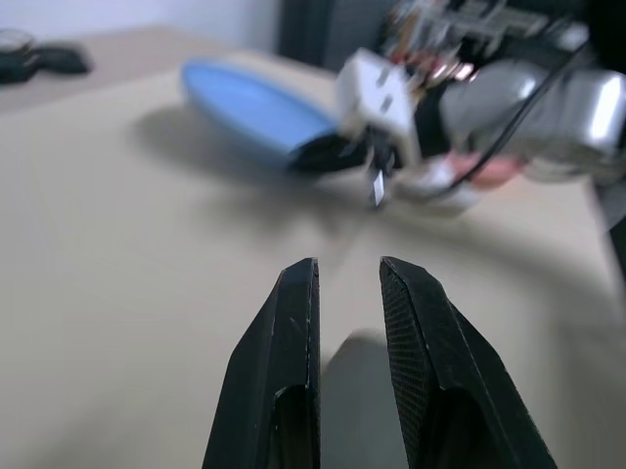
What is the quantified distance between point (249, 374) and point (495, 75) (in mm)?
300

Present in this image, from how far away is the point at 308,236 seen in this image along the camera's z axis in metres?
0.31

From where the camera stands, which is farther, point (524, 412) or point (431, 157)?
point (431, 157)

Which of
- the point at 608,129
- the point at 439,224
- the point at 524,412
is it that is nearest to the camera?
the point at 524,412

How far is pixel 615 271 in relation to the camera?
0.36 metres

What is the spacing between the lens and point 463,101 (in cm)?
29.2

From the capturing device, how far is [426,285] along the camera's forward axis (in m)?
0.08

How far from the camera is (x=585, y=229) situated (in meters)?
0.42

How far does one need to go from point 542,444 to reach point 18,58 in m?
0.61

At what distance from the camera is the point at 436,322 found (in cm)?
6.8

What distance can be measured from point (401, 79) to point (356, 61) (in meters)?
0.04

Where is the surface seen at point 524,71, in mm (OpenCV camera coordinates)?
(153, -119, 275)

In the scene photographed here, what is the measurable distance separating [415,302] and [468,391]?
0.02 meters

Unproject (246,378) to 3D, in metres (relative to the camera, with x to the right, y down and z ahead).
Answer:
(-0.010, 0.023, 0.061)

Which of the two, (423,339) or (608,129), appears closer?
(423,339)

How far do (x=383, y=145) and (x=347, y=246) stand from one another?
0.08 meters

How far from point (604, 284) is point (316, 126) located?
33.1cm

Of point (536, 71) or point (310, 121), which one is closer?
point (536, 71)

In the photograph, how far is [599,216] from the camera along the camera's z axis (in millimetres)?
446

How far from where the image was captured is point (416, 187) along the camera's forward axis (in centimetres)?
37.2

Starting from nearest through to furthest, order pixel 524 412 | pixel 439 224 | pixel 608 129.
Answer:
pixel 524 412 < pixel 608 129 < pixel 439 224

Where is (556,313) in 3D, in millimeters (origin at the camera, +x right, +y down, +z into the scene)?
(189, 60, 297)

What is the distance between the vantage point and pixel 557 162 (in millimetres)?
285
